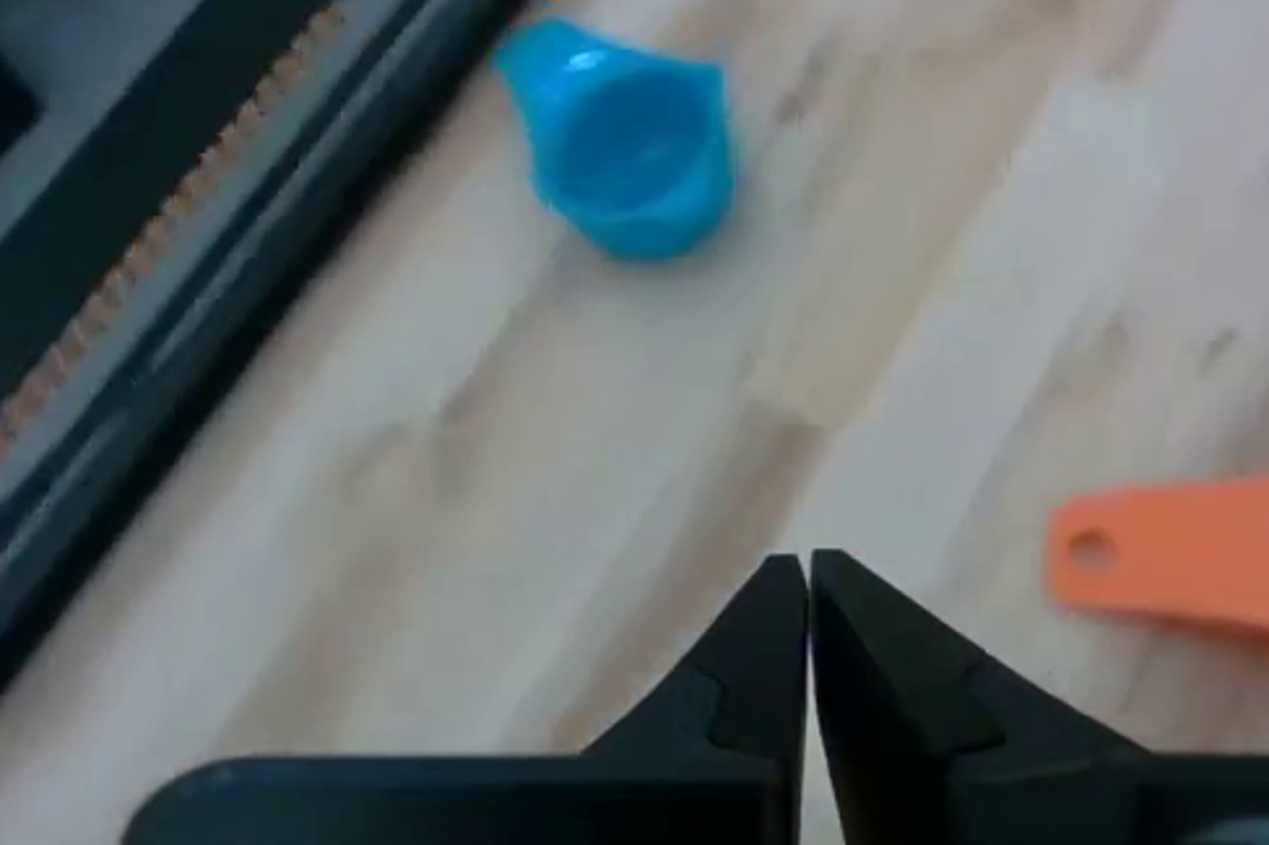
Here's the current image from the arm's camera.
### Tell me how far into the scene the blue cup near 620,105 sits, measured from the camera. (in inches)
11.4 in

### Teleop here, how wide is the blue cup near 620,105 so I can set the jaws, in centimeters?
6.8 cm

